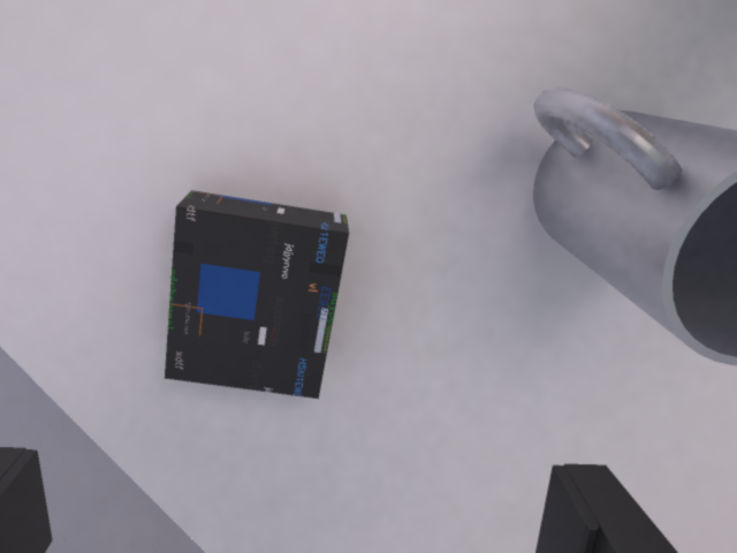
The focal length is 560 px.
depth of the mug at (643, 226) 18.3 cm.
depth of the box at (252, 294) 24.8 cm.
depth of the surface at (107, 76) 24.0 cm.
